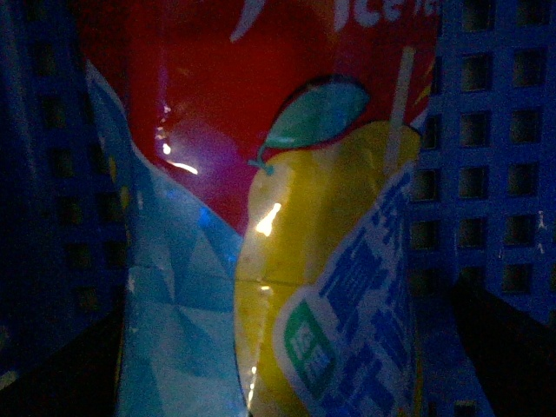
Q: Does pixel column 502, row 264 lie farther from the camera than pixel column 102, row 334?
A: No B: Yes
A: B
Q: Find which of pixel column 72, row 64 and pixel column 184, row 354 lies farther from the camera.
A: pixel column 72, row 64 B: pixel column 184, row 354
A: A
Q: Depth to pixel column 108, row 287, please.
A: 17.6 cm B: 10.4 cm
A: B
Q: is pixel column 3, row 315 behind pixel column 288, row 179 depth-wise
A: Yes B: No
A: A
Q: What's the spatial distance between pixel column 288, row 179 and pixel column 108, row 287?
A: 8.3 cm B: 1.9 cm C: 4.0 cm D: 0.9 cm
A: A
